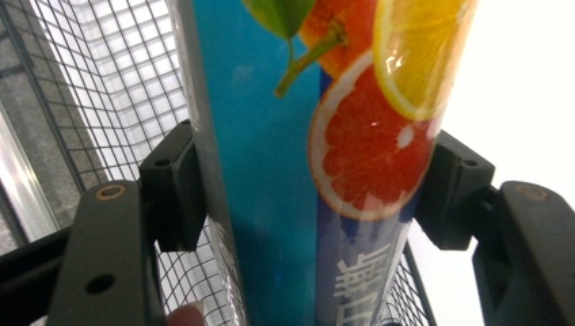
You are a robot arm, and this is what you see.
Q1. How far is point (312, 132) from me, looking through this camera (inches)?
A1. roughly 2.4 inches

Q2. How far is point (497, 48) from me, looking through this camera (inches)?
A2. roughly 9.5 inches

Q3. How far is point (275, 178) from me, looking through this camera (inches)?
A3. roughly 2.6 inches

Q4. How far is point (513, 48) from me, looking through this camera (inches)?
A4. roughly 9.4 inches

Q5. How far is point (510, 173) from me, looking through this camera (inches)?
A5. roughly 11.0 inches

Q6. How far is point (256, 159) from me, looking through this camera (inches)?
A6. roughly 2.5 inches

